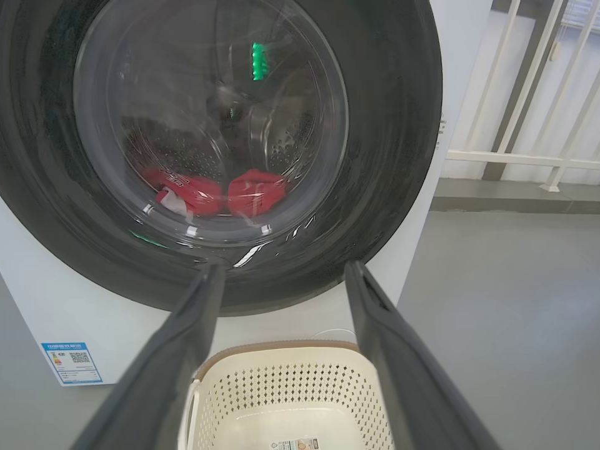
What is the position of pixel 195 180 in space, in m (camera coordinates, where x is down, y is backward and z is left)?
(-0.064, -0.442, 0.155)

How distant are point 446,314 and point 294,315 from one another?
471 mm

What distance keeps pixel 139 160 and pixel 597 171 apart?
2150 millimetres

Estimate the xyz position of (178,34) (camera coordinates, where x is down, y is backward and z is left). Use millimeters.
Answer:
(-199, -304, 127)

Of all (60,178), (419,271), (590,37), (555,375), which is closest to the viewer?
(60,178)

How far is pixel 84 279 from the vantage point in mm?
394

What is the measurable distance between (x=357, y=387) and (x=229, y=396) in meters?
0.210

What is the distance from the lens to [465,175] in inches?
60.27

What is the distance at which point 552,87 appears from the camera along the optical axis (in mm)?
1284

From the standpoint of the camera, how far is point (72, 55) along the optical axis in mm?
276

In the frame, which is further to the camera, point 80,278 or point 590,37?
point 590,37

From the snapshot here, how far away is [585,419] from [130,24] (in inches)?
36.80

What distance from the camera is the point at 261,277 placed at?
393 mm

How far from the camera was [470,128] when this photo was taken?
135.4cm

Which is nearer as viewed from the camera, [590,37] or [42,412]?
[42,412]

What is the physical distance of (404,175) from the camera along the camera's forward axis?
352 mm

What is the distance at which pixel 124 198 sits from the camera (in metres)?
0.367

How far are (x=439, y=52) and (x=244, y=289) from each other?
345 millimetres

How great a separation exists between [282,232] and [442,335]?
0.522 m

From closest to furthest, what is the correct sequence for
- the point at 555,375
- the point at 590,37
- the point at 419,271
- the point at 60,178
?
the point at 60,178
the point at 555,375
the point at 419,271
the point at 590,37

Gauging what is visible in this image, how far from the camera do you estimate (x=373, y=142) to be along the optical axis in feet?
1.106

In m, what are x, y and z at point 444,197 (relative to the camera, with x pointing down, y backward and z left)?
(-0.112, -1.306, -0.615)
